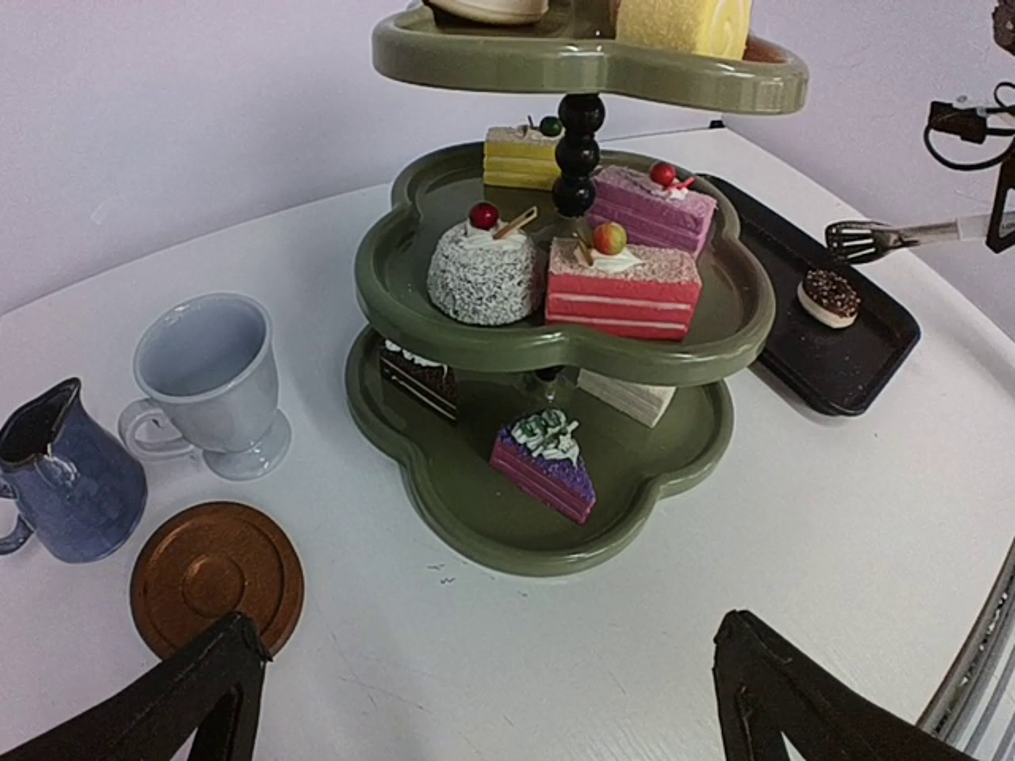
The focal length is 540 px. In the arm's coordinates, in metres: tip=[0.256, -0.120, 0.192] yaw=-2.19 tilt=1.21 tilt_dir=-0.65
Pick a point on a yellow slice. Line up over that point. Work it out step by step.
Yellow slice: at (703, 27)
Spot straight below the gripper: (464, 736)
Gap right in the image ≈ 0.069 m
Gap up in the image ≈ 0.165 m
Image right, in the arm's axes = (cos(yaw), sin(yaw)) = (cos(-2.19), sin(-2.19)) = (-0.580, -0.814)
Image up, in the arm's axes = (-sin(yaw), cos(yaw)) = (0.814, -0.580)
Move = gap right · image right + gap up · image up = 0.069 · (-0.580, -0.814) + 0.165 · (0.814, -0.580) = (0.094, -0.152) m
Goal = tip + move = (0.256, -0.120) + (0.094, -0.152) = (0.350, -0.272) m
Distance to move = √(0.094² + (-0.152)²) = 0.179 m
Lined up before the move (within 0.02 m)? 0.179 ≥ 0.02, so no
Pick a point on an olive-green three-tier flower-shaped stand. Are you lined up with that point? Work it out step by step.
Olive-green three-tier flower-shaped stand: at (565, 54)
Spot straight below the gripper: (464, 736)
Gap right in the image ≈ 0.019 m
Gap up in the image ≈ 0.146 m
Image right, in the arm's axes = (cos(yaw), sin(yaw)) = (cos(-2.19), sin(-2.19)) = (-0.580, -0.814)
Image up, in the arm's axes = (-sin(yaw), cos(yaw)) = (0.814, -0.580)
Move = gap right · image right + gap up · image up = 0.019 · (-0.580, -0.814) + 0.146 · (0.814, -0.580) = (0.108, -0.100) m
Goal = tip + move = (0.256, -0.120) + (0.108, -0.100) = (0.364, -0.220) m
Distance to move = √(0.108² + (-0.100)²) = 0.147 m
Lined up (within 0.02 m)? 0.147 ≥ 0.02, so no
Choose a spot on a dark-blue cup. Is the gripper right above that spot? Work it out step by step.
Dark-blue cup: at (72, 479)
Spot straight below the gripper: (464, 736)
Gap right in the image ≈ -0.235 m
Gap up in the image ≈ 0.098 m
Image right, in the arm's axes = (cos(yaw), sin(yaw)) = (cos(-2.19), sin(-2.19)) = (-0.580, -0.814)
Image up, in the arm's axes = (-sin(yaw), cos(yaw)) = (0.814, -0.580)
Move = gap right · image right + gap up · image up = -0.235 · (-0.580, -0.814) + 0.098 · (0.814, -0.580) = (0.216, 0.134) m
Goal = tip + move = (0.256, -0.120) + (0.216, 0.134) = (0.472, 0.014) m
Distance to move = √(0.216² + 0.134²) = 0.254 m
Lined up (within 0.02 m)? 0.254 ≥ 0.02, so no
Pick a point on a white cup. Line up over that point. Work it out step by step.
White cup: at (206, 371)
Spot straight below the gripper: (464, 736)
Gap right in the image ≈ -0.176 m
Gap up in the image ≈ 0.195 m
Image right, in the arm's axes = (cos(yaw), sin(yaw)) = (cos(-2.19), sin(-2.19)) = (-0.580, -0.814)
Image up, in the arm's axes = (-sin(yaw), cos(yaw)) = (0.814, -0.580)
Move = gap right · image right + gap up · image up = -0.176 · (-0.580, -0.814) + 0.195 · (0.814, -0.580) = (0.261, 0.030) m
Goal = tip + move = (0.256, -0.120) + (0.261, 0.030) = (0.517, -0.090) m
Distance to move = √(0.261² + 0.030²) = 0.263 m
Lined up before the move (within 0.02 m)? 0.263 ≥ 0.02, so no
